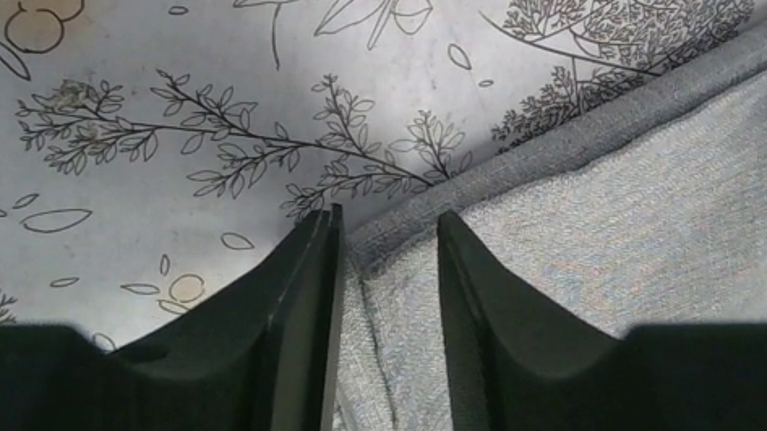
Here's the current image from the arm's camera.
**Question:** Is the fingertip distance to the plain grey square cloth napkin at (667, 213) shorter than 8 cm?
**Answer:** no

